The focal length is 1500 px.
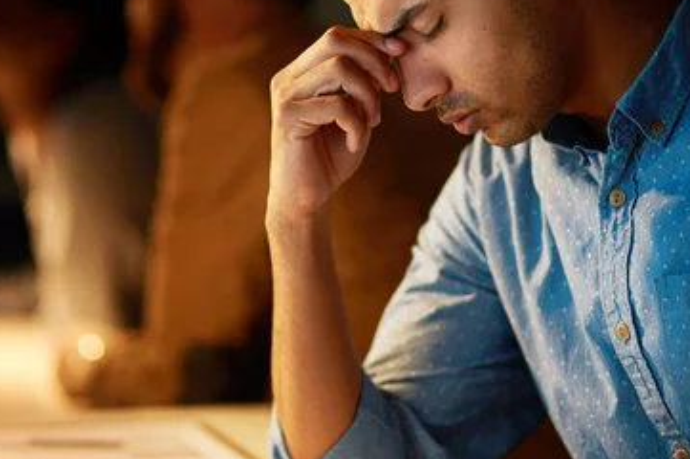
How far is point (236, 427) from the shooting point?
73.9 inches

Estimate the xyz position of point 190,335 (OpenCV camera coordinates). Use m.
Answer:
(-0.24, 0.17, 2.37)

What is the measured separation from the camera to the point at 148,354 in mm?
2396

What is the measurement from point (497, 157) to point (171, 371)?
1.05 metres

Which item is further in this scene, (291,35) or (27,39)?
(27,39)

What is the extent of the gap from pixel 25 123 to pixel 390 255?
5.03 ft

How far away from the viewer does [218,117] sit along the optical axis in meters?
2.29

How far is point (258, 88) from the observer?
225cm

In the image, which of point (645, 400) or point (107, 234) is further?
point (107, 234)

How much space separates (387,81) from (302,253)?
0.62 feet

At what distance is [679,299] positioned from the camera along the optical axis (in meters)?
1.22

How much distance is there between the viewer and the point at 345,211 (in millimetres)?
1917

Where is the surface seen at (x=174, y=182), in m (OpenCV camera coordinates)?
(-0.27, -0.07, 2.37)

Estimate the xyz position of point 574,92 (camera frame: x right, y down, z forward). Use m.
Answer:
(0.20, -0.12, 1.30)

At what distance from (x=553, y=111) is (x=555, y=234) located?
14 cm

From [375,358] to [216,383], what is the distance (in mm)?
898

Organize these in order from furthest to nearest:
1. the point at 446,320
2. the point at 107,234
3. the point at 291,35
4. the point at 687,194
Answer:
1. the point at 107,234
2. the point at 291,35
3. the point at 446,320
4. the point at 687,194

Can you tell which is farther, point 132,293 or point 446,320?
point 132,293

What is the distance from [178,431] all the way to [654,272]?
0.77m

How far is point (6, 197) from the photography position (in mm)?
4997

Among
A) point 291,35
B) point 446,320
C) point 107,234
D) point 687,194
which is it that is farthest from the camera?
point 107,234

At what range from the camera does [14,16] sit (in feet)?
10.3

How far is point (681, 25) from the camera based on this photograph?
1243 mm
